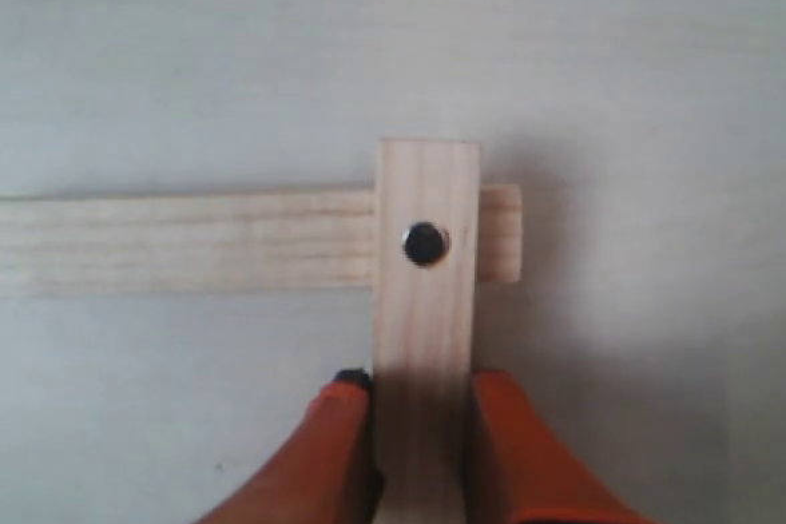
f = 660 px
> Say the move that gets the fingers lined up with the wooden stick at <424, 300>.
right 0mm / up 25mm
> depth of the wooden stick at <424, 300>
109mm
